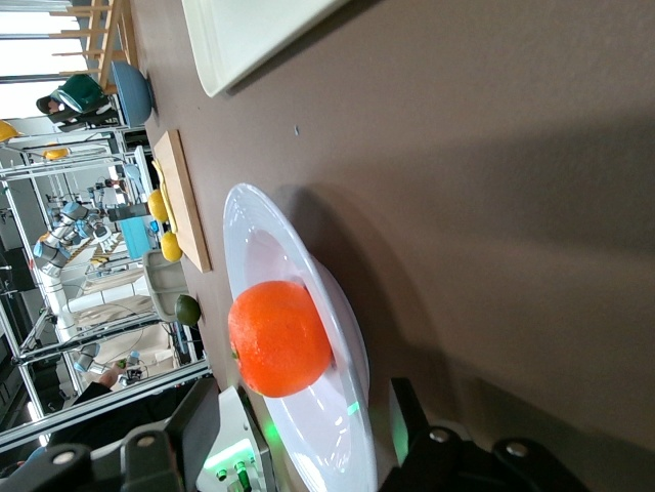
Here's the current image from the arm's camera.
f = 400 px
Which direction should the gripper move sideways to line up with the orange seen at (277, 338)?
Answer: Left.
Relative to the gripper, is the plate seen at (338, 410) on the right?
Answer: Yep.
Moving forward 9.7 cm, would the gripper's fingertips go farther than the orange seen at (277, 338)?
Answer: Yep.
